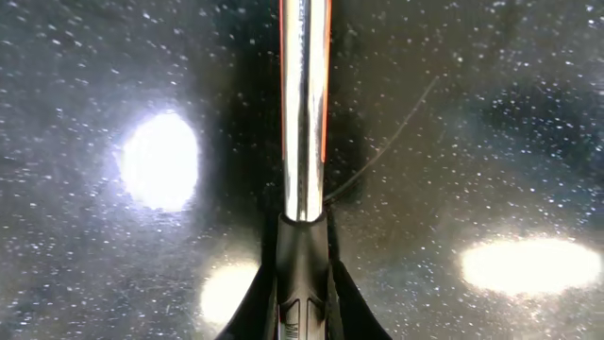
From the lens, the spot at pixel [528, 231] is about 3.8 in away.
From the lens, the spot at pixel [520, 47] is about 2.9 in away.
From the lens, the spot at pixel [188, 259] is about 3.6 in away.
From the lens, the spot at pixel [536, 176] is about 3.5 in away.
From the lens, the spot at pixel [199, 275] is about 3.7 in away.
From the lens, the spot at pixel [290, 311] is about 3.3 in away.
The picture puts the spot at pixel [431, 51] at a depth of 2.9 in.
